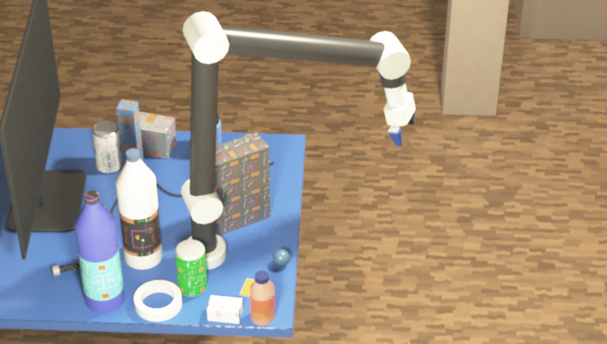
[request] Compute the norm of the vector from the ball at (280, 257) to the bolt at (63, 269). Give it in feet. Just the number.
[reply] 1.6
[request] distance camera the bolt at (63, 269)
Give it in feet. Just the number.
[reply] 10.2
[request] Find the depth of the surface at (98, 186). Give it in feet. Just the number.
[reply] 11.0
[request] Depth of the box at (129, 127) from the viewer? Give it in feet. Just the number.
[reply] 10.9
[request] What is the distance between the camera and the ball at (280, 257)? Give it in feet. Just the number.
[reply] 10.2
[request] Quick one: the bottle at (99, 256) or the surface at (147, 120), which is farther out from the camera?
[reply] surface at (147, 120)
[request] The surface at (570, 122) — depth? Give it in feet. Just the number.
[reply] 15.2
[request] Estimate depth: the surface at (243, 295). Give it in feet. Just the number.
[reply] 10.0
